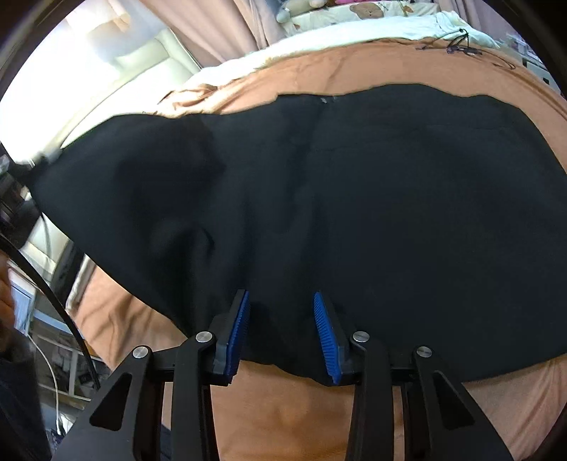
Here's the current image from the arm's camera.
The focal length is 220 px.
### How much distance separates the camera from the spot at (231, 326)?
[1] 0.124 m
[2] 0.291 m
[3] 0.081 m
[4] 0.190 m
3

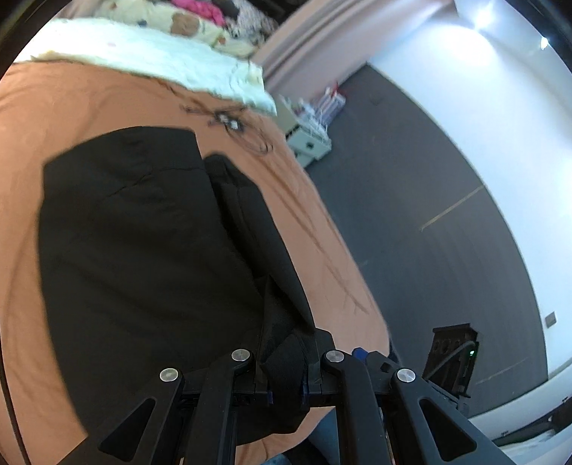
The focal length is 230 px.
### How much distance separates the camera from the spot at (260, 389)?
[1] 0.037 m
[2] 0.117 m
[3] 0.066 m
3

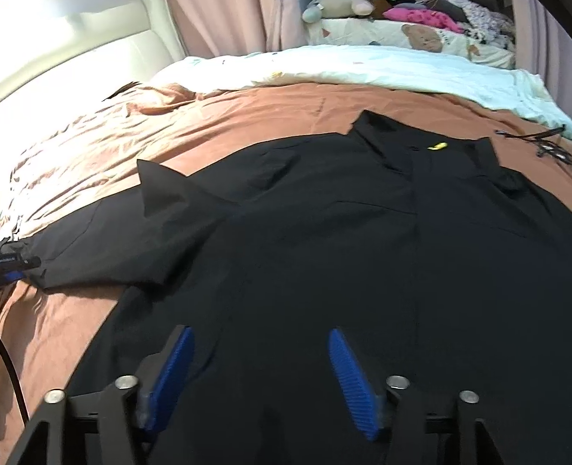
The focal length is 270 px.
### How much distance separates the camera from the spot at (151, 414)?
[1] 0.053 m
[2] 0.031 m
1

